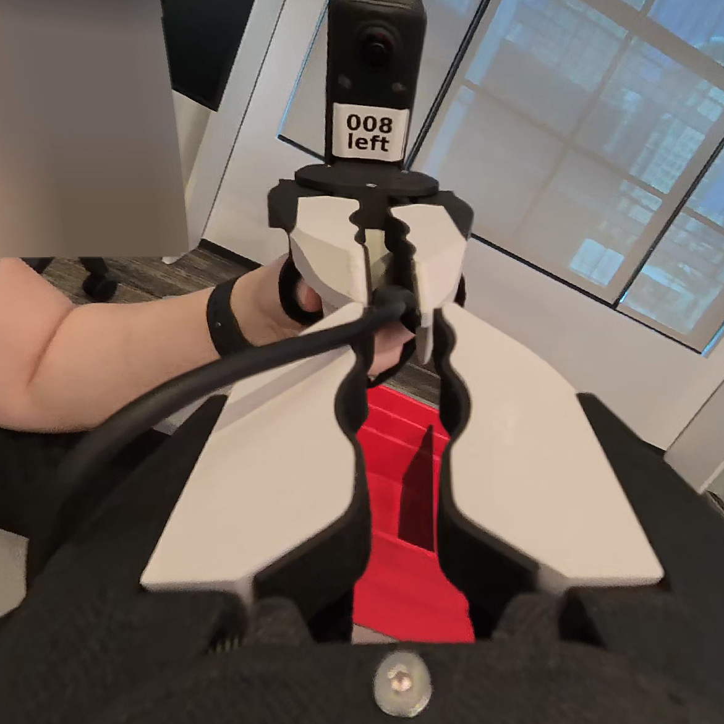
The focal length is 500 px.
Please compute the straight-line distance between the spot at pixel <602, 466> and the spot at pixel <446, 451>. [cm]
2.5 cm.

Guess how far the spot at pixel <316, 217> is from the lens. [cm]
19.9 cm.

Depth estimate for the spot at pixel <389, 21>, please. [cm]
21.7 cm.

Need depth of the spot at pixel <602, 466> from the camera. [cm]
7.7 cm.

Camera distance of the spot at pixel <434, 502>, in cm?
42.6 cm.

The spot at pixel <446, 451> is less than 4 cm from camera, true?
No.

